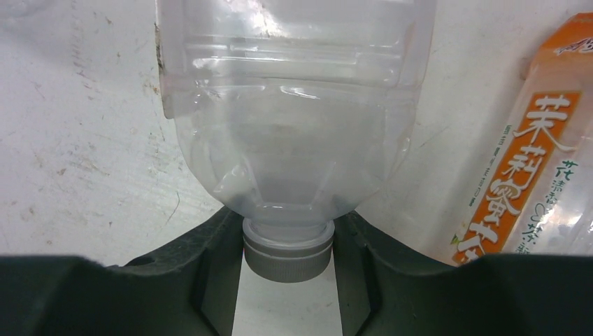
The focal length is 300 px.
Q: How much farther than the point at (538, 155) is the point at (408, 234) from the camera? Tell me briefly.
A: Estimated 4.9 centimetres.
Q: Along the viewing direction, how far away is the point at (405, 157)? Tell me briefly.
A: Looks like 16.3 centimetres.
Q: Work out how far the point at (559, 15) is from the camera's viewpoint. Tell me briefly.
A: 15.1 centimetres.
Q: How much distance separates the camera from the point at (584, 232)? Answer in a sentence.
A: The depth is 10.9 centimetres.
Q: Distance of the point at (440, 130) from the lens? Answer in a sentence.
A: It's roughly 16.1 centimetres from the lens.
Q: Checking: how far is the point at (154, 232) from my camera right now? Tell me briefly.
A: About 17.1 centimetres.
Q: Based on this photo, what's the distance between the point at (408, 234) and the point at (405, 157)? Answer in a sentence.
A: My estimate is 4.4 centimetres.
